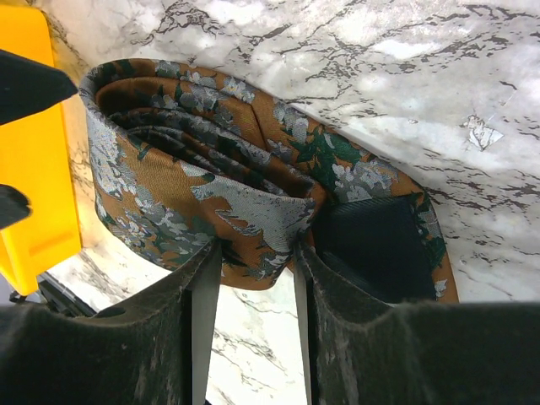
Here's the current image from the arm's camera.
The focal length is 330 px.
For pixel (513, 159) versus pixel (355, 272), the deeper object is pixel (355, 272).
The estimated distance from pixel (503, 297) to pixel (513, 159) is 5.2 centimetres.
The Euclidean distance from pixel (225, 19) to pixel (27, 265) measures 26.7 centimetres.
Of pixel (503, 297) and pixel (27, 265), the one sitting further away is pixel (27, 265).
